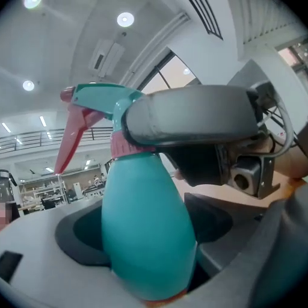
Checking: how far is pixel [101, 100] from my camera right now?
Around 8.1 cm.
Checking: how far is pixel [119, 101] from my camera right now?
Around 7.9 cm.
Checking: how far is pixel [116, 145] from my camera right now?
Around 7.0 cm.
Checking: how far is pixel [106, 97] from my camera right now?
Around 8.1 cm.
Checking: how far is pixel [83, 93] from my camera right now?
Around 8.2 cm.
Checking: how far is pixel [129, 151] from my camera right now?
Around 6.8 cm.
